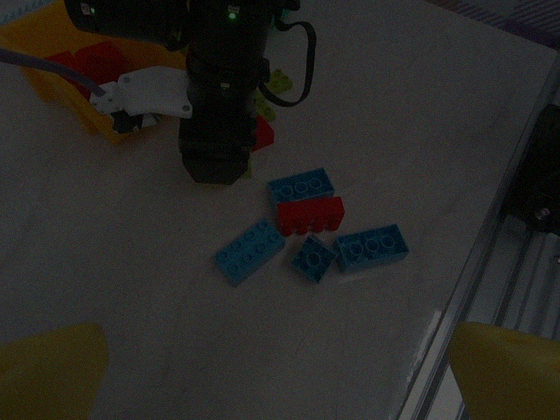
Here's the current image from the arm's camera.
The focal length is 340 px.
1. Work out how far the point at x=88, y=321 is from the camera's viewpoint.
30.7 cm.
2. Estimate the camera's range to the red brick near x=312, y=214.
32.6 cm.
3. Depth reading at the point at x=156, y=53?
39.5 cm.
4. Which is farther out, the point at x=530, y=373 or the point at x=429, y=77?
The point at x=429, y=77.
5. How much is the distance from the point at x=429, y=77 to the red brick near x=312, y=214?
30.9 cm.
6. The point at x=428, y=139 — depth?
42.3 cm.
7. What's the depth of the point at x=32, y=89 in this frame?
44.0 cm.
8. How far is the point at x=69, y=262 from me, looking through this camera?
32.7 cm.
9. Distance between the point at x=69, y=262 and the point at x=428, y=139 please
42.2 cm.
